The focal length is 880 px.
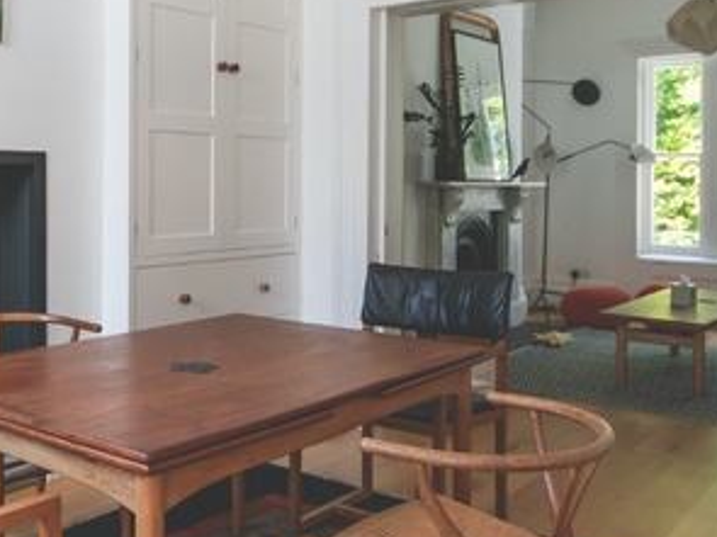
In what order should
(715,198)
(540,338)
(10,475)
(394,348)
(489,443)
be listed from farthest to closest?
(715,198), (540,338), (489,443), (10,475), (394,348)

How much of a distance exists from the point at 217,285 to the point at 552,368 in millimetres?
2750

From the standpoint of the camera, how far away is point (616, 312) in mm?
5744

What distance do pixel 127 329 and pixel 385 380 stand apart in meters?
1.76

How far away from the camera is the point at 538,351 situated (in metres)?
6.63

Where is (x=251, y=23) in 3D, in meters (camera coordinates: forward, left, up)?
(4.23, 0.53, 1.19)

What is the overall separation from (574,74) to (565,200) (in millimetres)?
1202

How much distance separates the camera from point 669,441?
14.7ft

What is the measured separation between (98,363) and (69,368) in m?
0.09

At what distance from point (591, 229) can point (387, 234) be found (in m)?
4.59

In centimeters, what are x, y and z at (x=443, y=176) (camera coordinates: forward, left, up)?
(636, -55, 65)

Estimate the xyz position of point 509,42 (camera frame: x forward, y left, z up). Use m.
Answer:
(7.67, -1.21, 1.90)

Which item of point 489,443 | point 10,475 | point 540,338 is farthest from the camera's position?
point 540,338

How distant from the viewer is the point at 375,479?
3751 mm

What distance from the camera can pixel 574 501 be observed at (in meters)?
1.76

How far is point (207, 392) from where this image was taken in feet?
6.63

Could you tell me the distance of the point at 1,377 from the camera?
2069 millimetres

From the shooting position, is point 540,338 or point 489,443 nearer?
point 489,443

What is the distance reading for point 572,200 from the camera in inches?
348

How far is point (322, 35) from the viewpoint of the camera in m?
4.52

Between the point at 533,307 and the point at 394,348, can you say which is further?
the point at 533,307

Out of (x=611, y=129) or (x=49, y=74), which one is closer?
(x=49, y=74)

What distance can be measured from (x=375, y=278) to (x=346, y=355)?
38.9 inches
